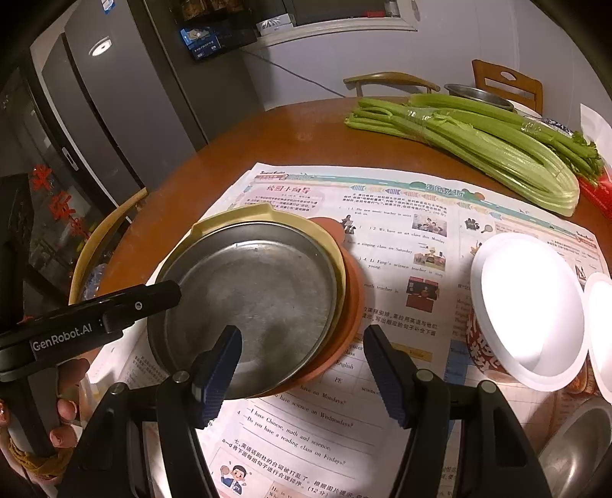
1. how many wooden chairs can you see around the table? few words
three chairs
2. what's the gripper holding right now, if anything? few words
nothing, jaws are open
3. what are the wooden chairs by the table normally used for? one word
sitting
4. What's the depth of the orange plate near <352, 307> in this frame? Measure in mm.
143 millimetres
